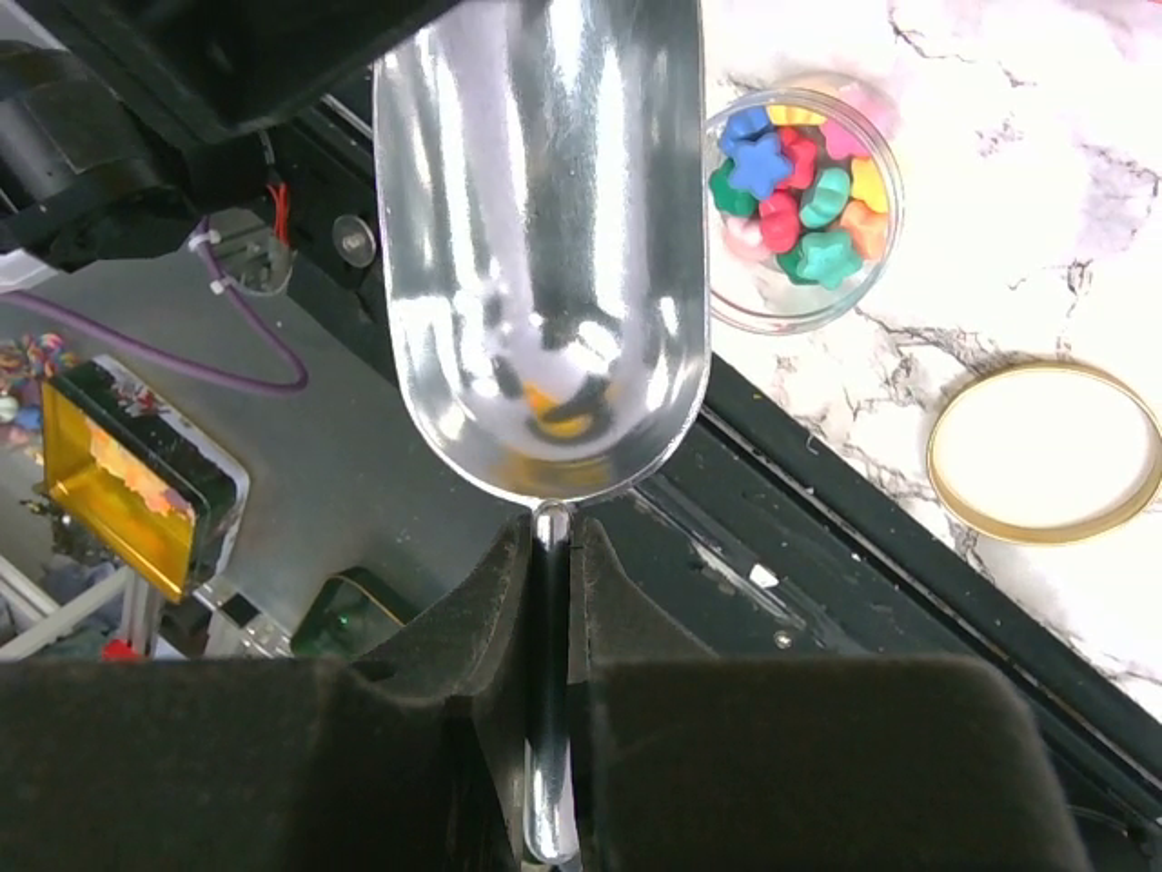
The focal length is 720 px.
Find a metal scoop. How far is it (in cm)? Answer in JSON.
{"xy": [538, 122], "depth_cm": 11.2}
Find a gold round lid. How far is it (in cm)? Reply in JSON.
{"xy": [1046, 449], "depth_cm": 29.9}
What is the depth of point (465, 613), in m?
0.093
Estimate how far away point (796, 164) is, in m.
0.266
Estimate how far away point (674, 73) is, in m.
0.109
